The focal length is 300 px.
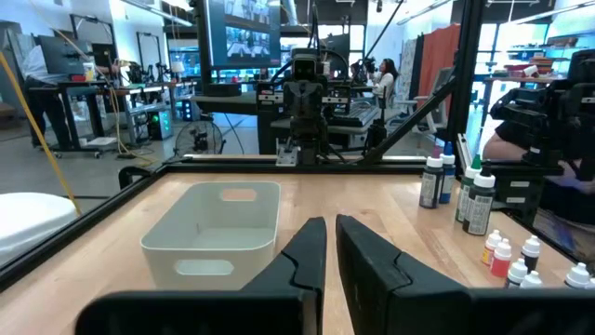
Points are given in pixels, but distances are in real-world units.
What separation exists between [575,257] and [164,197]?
700 millimetres

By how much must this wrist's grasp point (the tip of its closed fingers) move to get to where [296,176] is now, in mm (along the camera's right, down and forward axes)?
(-19, -5, 644)

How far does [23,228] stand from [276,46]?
139.5 cm

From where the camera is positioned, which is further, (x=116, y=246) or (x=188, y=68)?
(x=188, y=68)

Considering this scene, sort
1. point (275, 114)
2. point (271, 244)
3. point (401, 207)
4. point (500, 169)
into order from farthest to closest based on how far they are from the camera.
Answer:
1. point (275, 114)
2. point (500, 169)
3. point (401, 207)
4. point (271, 244)

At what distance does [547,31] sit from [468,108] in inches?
204.25

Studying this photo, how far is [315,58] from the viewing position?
1.905 feet

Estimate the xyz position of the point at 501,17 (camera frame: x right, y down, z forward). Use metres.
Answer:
(2.986, -2.271, 4.410)

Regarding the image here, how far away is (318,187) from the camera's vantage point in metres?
0.682

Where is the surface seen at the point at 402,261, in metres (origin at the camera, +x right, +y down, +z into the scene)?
(0.024, 0.021, 0.070)

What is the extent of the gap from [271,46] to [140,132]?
358.0cm

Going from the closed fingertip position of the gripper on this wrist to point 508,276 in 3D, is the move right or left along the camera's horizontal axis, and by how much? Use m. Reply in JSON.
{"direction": "right", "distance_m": 0.230}

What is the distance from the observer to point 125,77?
164.06 inches

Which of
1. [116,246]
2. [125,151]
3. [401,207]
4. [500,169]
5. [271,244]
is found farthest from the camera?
[125,151]

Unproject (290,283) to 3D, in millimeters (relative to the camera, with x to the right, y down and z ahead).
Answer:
(-2, 23, 60)

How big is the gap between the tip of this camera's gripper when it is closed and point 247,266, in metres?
0.208

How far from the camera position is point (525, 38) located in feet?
14.484

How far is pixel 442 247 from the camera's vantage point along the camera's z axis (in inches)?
17.69

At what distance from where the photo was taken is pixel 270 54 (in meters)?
1.653

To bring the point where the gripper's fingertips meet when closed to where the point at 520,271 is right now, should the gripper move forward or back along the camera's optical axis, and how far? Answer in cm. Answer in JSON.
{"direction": "forward", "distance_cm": 22.3}

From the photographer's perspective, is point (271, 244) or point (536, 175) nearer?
point (271, 244)

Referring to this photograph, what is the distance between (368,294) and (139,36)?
5569 mm

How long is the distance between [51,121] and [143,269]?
15.146 ft

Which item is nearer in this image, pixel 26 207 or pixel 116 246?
pixel 116 246

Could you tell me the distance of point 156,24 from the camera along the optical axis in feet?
15.518

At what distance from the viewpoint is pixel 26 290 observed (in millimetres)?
357

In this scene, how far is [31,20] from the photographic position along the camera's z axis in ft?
13.260
